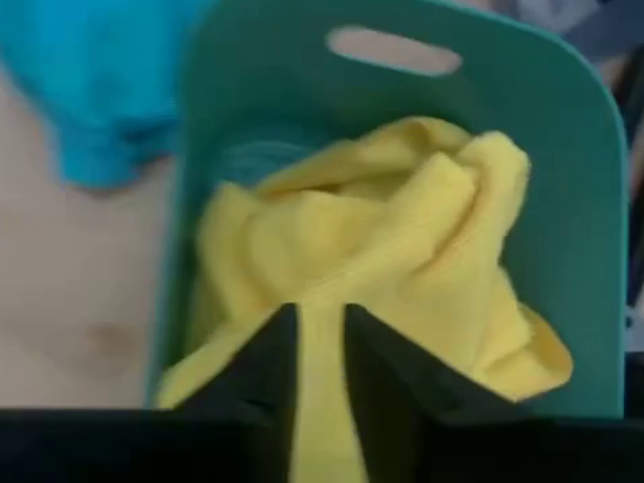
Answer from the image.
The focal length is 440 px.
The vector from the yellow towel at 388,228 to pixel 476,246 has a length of 32 millimetres.
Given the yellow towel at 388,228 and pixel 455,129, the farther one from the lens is pixel 455,129.
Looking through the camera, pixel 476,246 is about 159 millimetres away.
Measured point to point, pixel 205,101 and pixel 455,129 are 117 millimetres apart.
